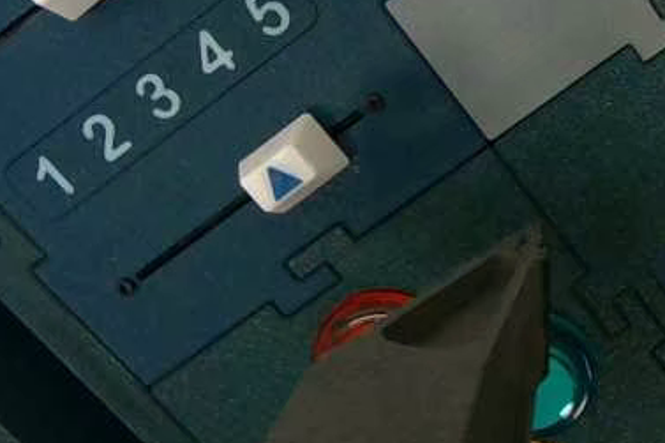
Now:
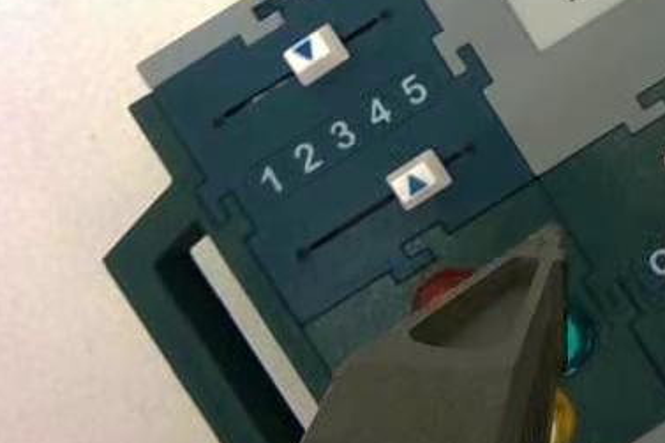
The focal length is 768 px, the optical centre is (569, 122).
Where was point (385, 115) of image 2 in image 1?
[224, 59]
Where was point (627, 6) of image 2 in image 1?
out of view
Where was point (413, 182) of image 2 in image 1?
[277, 178]
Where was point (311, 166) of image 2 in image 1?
[114, 151]
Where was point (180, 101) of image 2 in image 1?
out of view
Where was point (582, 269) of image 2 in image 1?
[572, 272]
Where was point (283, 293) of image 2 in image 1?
[108, 345]
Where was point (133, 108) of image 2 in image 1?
out of view
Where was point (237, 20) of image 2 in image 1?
out of view
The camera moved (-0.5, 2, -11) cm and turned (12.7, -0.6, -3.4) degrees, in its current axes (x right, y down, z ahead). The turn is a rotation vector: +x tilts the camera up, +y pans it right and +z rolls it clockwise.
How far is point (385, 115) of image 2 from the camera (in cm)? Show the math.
Match in image 1: (224, 59)
Lens distortion: small
Corrected for the turn = (224, 59) rotated by (-12.7, 0.6, 3.4) degrees = (232, 210)
Shift in x = 232 − 385 = -153 px
Pixels from centre = 232 − 569 = -337 px
Depth = (focal length × move right − pixels from centre × move ahead) ÷ shift = (768 × (-0.5) − (-337) × (-11)) ÷ (-153) = (-384 − 3707) ÷ (-153) = -4091 ÷ (-153) = 26.7 cm
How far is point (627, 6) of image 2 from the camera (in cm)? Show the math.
Match in image 1: out of view, so can't triangulate
Estimated depth ≈ 27.0 cm
